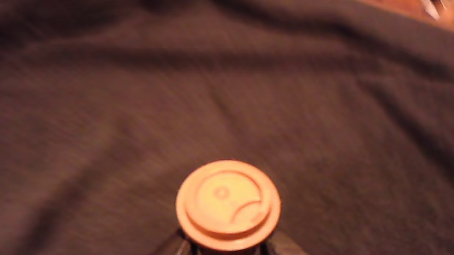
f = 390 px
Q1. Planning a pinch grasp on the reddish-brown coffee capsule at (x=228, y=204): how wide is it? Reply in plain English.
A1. Looks like 3.0 centimetres.

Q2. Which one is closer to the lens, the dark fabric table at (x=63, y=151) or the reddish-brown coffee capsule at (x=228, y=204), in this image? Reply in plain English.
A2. The reddish-brown coffee capsule is closer.

